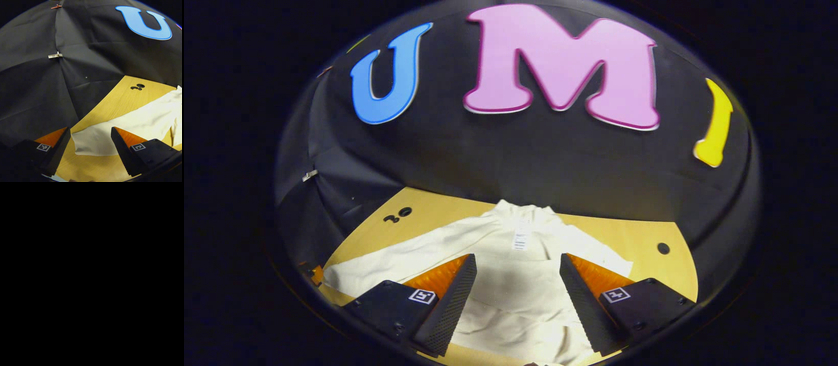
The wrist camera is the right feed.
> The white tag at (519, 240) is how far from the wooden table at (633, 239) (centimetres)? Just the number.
36.4
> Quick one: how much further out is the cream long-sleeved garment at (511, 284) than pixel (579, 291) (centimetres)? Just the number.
20.8
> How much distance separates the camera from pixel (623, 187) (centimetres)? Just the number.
36.6
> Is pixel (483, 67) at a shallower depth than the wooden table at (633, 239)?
Yes.
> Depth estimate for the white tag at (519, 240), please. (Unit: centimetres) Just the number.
41.9
